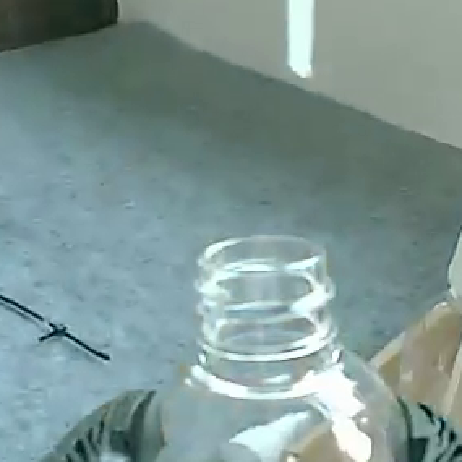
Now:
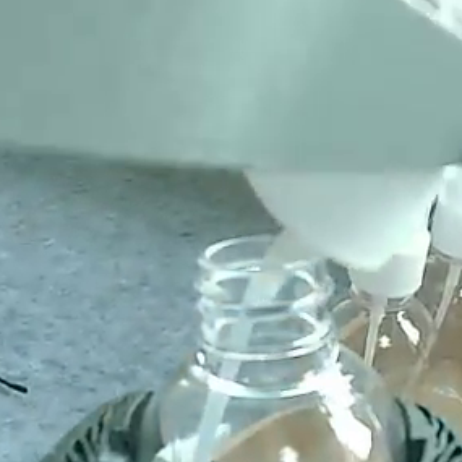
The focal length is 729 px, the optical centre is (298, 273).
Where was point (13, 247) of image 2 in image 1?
[95, 208]
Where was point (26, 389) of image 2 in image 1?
[109, 357]
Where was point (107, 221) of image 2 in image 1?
[186, 185]
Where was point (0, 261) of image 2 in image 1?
[83, 222]
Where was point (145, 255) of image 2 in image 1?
[223, 223]
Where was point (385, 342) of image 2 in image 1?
out of view
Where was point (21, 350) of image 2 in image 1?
[104, 316]
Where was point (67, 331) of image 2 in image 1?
[147, 299]
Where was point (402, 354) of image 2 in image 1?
out of view
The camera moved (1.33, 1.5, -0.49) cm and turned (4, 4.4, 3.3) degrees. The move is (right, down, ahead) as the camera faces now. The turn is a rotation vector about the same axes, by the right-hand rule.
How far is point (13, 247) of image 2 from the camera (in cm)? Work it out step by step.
Same point in image 1: (95, 208)
Lens distortion: small
Corrected for the turn = (95, 208) rotated by (-4, -4.4, -3.3) degrees = (32, 272)
Disparity in y = 272 - 247 = 25 px
Pixels from centre = 272 - 273 = -1 px
Depth = (focal length × move down - pixels from centre × move ahead) / disparity = (729 × 1.5 - (-1) × (-0.49)) / 25 = (1093.5 - 0.49) / 25 = 1093.01 / 25 = 43.7 cm
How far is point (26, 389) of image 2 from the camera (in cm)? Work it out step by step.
Same point in image 1: (109, 357)
Lens distortion: small
Corrected for the turn = (109, 357) rotated by (-4, -4.4, -3.3) degrees = (52, 424)
Disparity in y = 424 - 389 = 35 px
Pixels from centre = 424 - 273 = 151 px
Depth = (focal length × move down - pixels from centre × move ahead) / disparity = (729 × 1.5 - 151 × (-0.49)) / 35 = (1093.5 - (-73.99)) / 35 = 1167.49 / 35 = 33.4 cm
